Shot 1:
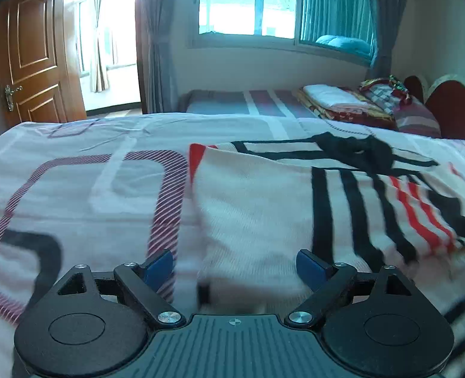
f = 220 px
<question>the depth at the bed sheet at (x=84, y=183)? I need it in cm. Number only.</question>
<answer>22</answer>
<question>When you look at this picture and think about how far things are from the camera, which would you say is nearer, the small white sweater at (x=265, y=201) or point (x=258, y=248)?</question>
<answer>point (x=258, y=248)</answer>
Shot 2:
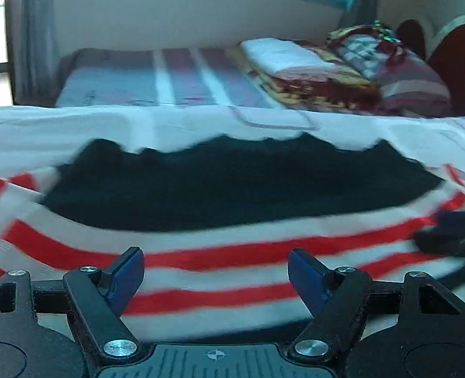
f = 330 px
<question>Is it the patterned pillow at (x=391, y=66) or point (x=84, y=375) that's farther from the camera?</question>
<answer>patterned pillow at (x=391, y=66)</answer>
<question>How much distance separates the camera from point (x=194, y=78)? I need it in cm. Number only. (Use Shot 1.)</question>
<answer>156</answer>
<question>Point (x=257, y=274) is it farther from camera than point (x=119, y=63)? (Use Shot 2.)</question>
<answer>No</answer>
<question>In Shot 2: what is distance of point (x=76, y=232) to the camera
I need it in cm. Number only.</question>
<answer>20</answer>
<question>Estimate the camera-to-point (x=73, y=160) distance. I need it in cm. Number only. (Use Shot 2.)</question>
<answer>26</answer>
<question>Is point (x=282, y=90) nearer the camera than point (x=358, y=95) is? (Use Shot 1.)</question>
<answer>No</answer>
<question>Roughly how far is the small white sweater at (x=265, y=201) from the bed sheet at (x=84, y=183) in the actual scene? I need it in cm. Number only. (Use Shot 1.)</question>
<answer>21</answer>
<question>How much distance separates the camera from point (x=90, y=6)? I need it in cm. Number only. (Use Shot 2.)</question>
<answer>135</answer>
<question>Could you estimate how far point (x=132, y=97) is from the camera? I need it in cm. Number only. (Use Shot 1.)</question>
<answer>277</answer>
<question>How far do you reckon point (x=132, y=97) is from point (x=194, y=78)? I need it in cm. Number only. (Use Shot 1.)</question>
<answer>171</answer>
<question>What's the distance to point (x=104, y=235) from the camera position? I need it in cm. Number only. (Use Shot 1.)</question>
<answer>17</answer>
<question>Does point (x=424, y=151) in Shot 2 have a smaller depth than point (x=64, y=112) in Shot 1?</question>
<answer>Yes</answer>
